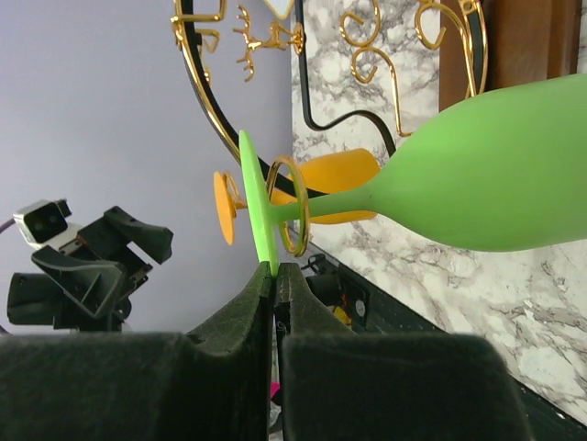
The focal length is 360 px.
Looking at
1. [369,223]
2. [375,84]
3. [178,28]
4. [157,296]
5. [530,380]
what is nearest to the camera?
[178,28]

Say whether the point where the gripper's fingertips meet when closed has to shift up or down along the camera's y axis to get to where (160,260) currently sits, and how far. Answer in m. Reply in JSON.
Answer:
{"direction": "down", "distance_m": 0.029}

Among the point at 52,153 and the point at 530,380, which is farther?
the point at 52,153

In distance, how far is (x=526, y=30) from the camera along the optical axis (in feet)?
0.967

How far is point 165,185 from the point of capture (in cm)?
80.8

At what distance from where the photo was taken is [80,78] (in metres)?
0.706

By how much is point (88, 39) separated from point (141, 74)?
110mm

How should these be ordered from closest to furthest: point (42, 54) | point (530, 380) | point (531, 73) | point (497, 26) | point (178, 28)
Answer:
point (178, 28)
point (531, 73)
point (497, 26)
point (530, 380)
point (42, 54)

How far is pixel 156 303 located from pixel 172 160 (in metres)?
0.342

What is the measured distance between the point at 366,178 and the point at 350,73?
0.937 ft

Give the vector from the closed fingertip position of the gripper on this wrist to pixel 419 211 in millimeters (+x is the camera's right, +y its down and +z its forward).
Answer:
(61, -23, 7)

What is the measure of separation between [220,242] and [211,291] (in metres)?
0.130

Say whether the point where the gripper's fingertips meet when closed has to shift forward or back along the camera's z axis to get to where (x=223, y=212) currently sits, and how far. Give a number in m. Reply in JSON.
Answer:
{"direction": "forward", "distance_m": 0.215}

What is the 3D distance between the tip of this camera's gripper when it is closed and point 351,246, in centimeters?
50.5

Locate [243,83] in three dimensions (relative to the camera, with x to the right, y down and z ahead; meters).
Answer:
(-0.118, -0.316, 0.819)

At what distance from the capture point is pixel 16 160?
2.286 feet

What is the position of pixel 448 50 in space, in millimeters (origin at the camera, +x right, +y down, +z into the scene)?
(160, -179, 373)

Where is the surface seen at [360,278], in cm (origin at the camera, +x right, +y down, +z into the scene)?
(11.3, 9.7, 62.1)

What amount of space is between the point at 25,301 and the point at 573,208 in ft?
1.740

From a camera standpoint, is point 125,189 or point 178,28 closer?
point 178,28

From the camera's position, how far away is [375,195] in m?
0.161

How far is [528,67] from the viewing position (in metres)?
0.296

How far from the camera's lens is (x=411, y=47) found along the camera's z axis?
44.6 centimetres

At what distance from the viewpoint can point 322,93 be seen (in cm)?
68.2

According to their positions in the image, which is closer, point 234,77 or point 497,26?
point 497,26

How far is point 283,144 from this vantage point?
88.4 cm

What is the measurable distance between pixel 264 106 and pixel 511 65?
0.613 meters
